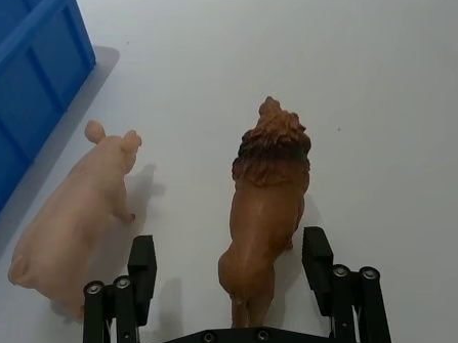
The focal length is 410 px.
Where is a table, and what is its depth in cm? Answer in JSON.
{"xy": [424, 49], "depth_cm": 29.7}
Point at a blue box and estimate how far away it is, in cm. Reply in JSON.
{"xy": [15, 70], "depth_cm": 22.4}
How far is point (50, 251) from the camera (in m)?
0.153
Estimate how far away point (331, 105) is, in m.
0.270
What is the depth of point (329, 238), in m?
0.208
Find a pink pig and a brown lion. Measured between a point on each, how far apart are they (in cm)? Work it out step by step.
Pink pig: at (81, 214), depth ≈ 16.6 cm
Brown lion: at (265, 193), depth ≈ 17.3 cm
Offset in the image plane ≈ 7.7 cm
Depth offset = 17.3 − 16.6 = 0.7 cm
Distance = √(offset in the image plane² + depth offset²) = √(7.7² + 0.7²) = 7.7 cm
